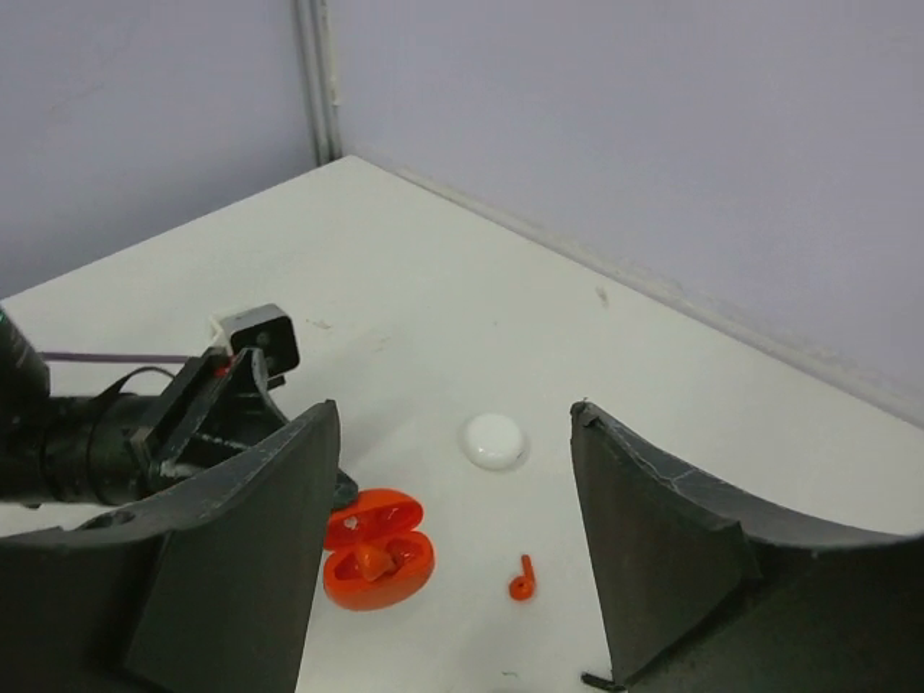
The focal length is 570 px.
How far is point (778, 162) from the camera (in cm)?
45.9
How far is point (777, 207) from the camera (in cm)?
47.8
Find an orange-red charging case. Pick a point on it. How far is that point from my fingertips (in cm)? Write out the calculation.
Where the fingertips would meet: at (455, 412), depth ~ 14.9 cm
Orange-red charging case: at (383, 562), depth ~ 23.4 cm
Ahead = object depth - fingertip depth = 23.4 - 14.9 = 8.5 cm
Right of the fingertips ~ -3.1 cm
Down from the fingertips ~ 7.2 cm
Straight-line distance = sqrt(ahead**2 + right**2 + down**2) = sqrt(8.5**2 + (-3.1)**2 + 7.2**2) = 11.6 cm
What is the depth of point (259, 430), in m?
0.277
